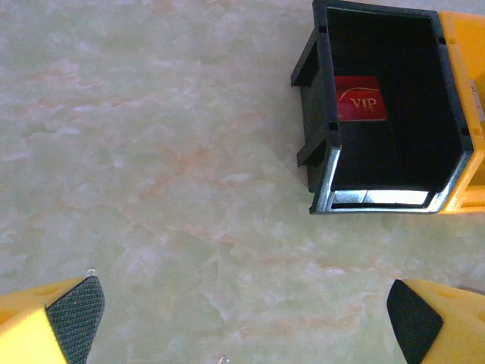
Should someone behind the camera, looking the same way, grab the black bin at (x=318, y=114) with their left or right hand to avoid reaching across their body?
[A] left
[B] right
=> [B]
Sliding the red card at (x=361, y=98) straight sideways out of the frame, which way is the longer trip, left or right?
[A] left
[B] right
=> [A]
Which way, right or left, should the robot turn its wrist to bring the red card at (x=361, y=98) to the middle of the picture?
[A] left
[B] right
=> [B]
